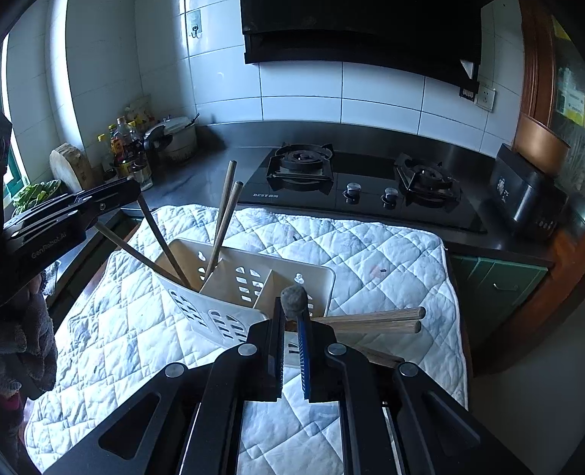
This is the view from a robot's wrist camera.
What distance is the point at 95,181 from the camera at?

approx. 0.630 m

What distance is the point at 224,85 from the camera at?

approx. 0.824 m

What distance is the point at 266,66 from the camera at?

approx. 0.752 m

